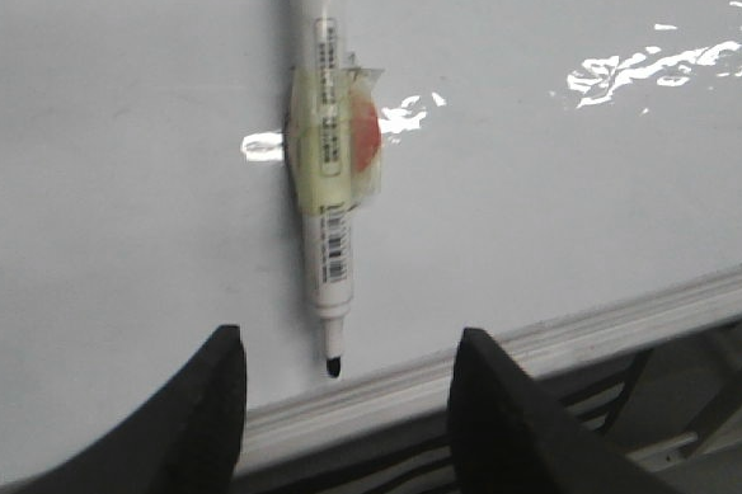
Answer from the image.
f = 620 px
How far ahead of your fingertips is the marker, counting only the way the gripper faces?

7.9 cm

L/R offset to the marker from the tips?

0.8 cm to the left

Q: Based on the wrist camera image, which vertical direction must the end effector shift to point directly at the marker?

up

